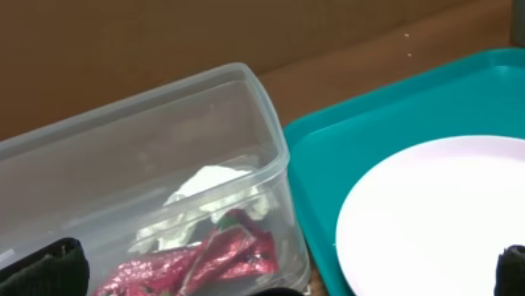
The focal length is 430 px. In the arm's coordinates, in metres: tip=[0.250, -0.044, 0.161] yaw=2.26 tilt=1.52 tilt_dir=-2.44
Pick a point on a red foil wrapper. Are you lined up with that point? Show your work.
Red foil wrapper: at (153, 280)
Going straight down, the gripper lands: below the image
Gap right in the image ≈ -0.131 m
Gap up in the image ≈ 0.133 m
Image right, in the arm's axes = (cos(yaw), sin(yaw)) = (cos(2.26), sin(2.26)) = (-0.636, 0.772)
Image up, in the arm's axes = (-sin(yaw), cos(yaw)) = (-0.772, -0.636)
Move = gap right × image right + gap up × image up = -0.131 × (-0.636, 0.772) + 0.133 × (-0.772, -0.636) = (-0.019, -0.186) m
Target = tip + move = (0.250, -0.044) + (-0.019, -0.186) = (0.231, -0.230) m
Distance to move = √((-0.019)² + (-0.186)²) = 0.187 m
Lined up (within 0.02 m)? 0.187 ≥ 0.02, so no
